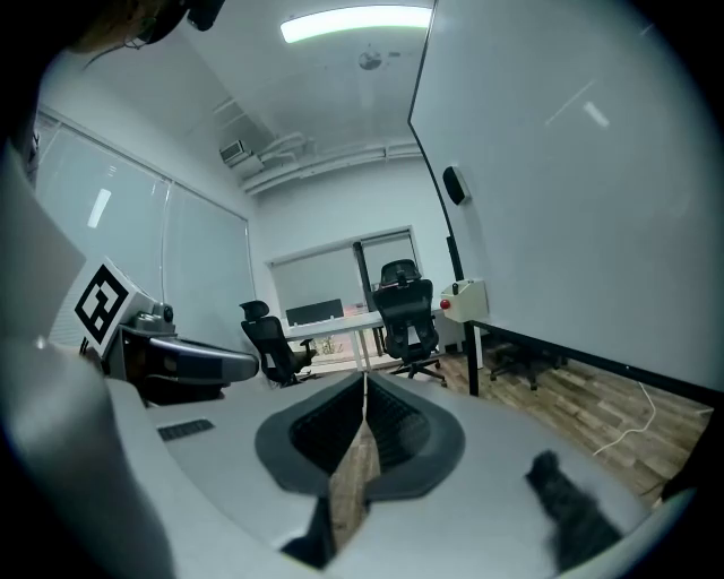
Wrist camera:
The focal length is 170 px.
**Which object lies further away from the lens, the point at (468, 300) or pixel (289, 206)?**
pixel (289, 206)

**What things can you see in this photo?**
I can see office chairs, a desk, a large whiteboard-like panel, windows, a ceiling light, a black-and-white square tag and parts of a gripper.

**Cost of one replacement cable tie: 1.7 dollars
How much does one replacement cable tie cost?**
One replacement cable tie costs 1.7 dollars.

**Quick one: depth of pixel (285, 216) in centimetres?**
230

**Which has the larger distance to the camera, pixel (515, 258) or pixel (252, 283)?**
pixel (252, 283)

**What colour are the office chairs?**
The office chairs are black.

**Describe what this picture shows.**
It is a wide, fisheye view from a gripper-mounted camera looking into an office room with furniture and a wood-look floor.

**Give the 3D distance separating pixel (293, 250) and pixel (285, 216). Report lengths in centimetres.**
56

